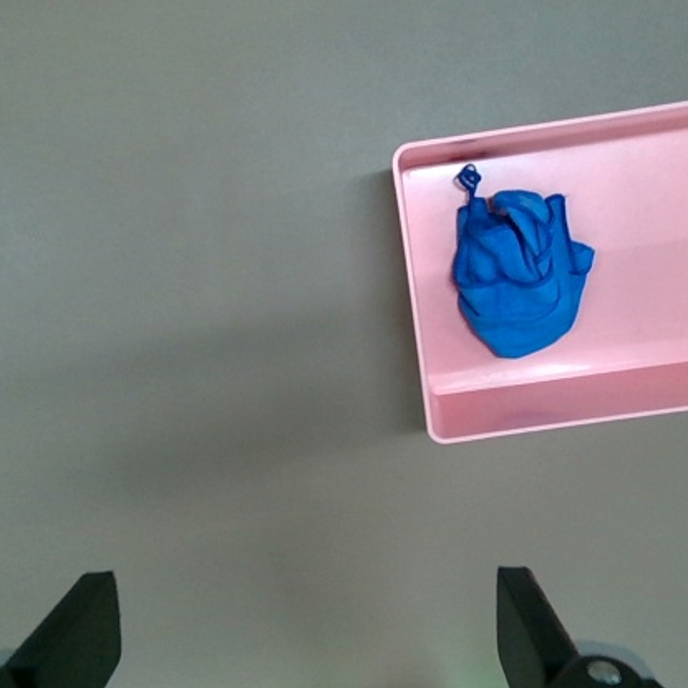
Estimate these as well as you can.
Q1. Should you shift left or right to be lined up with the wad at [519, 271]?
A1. right

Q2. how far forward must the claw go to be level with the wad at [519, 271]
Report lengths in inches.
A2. 15.9

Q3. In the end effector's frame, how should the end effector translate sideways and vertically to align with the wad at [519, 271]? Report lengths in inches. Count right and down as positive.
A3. 6.4, -3.1

